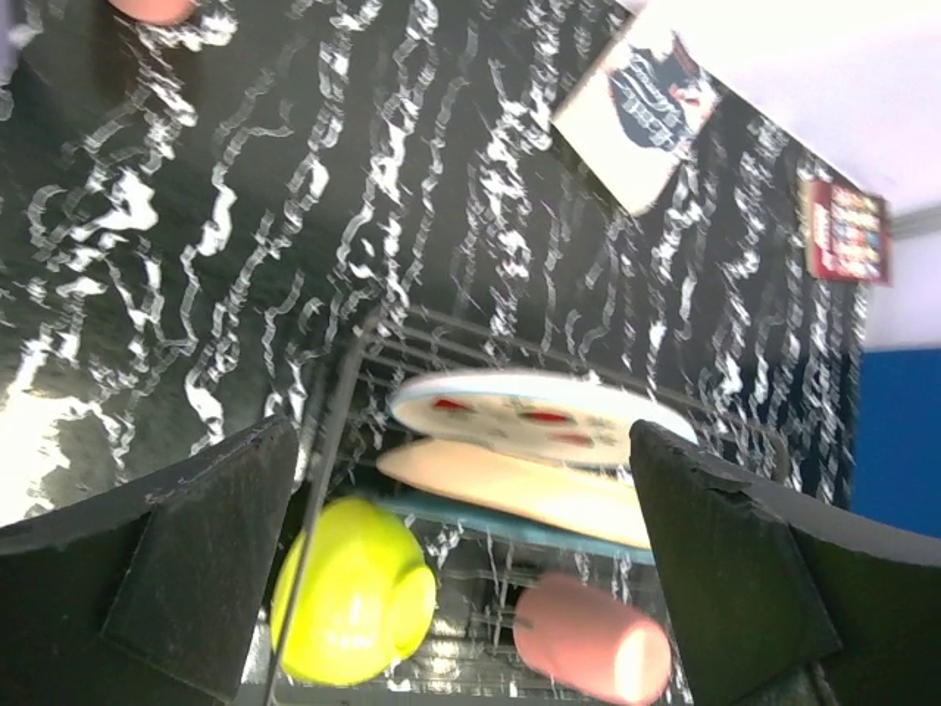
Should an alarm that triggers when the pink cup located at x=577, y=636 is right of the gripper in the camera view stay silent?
no

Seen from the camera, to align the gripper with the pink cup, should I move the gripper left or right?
right

